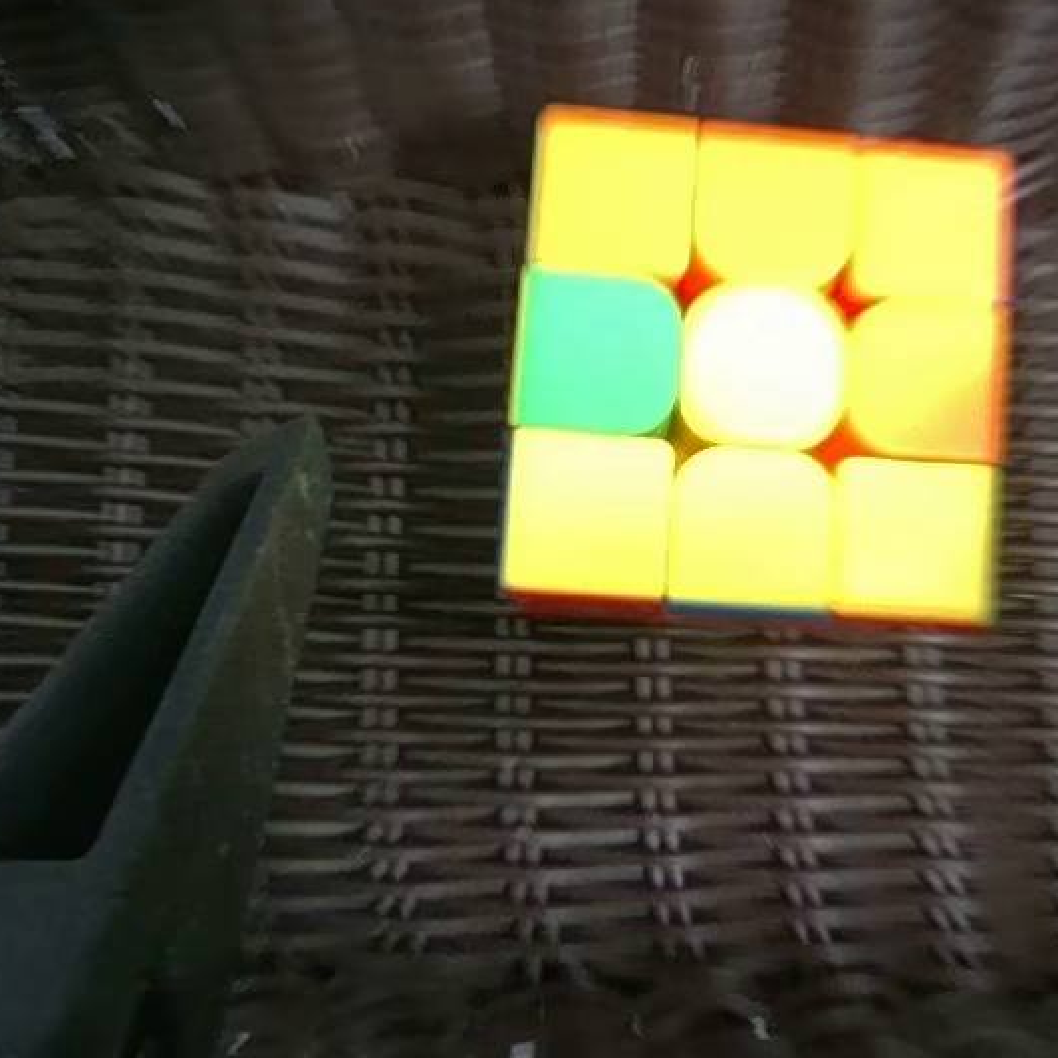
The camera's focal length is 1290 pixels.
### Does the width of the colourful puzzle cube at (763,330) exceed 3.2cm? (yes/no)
Yes

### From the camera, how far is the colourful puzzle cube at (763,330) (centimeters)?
14.1cm

